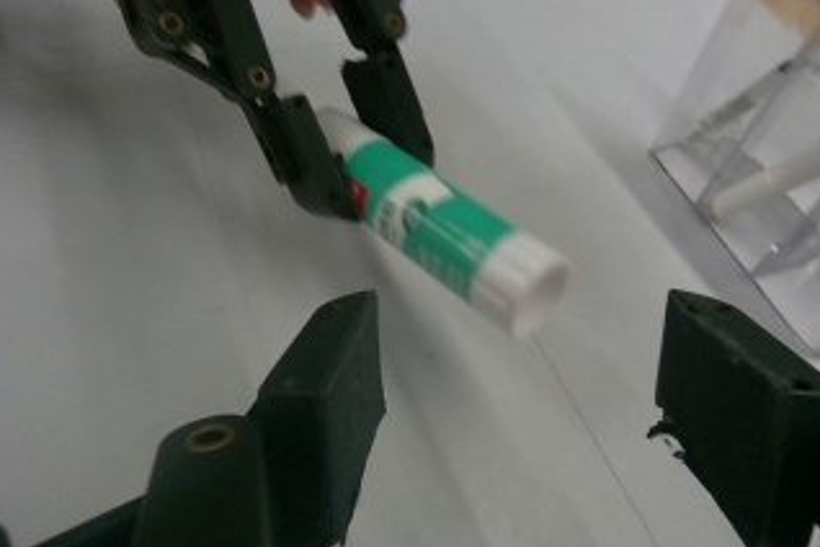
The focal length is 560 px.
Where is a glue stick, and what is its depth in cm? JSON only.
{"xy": [496, 267], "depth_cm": 14.9}
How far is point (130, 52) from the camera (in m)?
0.259
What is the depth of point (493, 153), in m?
0.262
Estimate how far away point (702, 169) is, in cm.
25.4
